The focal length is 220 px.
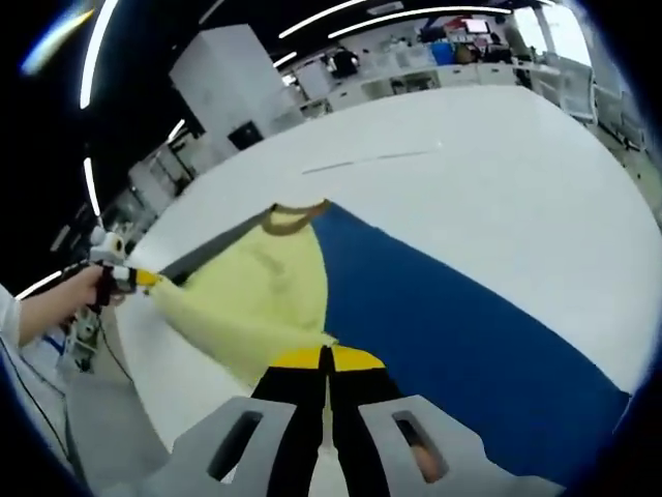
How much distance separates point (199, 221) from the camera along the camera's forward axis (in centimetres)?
63.0

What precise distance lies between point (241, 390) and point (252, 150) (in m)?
1.187

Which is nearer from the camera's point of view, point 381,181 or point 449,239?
point 449,239

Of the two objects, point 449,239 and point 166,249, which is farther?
point 166,249

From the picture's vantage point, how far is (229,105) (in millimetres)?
2295

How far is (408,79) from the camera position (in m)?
2.778

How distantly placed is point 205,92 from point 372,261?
3.473 m

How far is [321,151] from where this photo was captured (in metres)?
0.528

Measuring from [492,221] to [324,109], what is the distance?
3955 millimetres

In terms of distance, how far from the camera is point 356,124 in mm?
585

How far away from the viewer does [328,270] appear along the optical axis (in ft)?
0.751

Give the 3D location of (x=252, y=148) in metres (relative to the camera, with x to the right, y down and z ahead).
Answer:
(-0.437, -0.590, 1.145)

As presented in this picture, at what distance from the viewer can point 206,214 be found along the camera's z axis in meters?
0.634

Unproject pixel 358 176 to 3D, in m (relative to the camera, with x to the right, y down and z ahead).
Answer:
(0.052, -0.122, 0.355)

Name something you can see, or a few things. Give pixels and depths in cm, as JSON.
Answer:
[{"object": "yellow garment", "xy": [264, 300], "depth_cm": 24.1}, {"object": "white table", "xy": [497, 155], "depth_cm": 23.8}]

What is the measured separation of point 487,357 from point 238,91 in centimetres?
317.9

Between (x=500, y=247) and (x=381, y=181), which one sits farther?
(x=381, y=181)

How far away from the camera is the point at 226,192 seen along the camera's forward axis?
2.285 ft
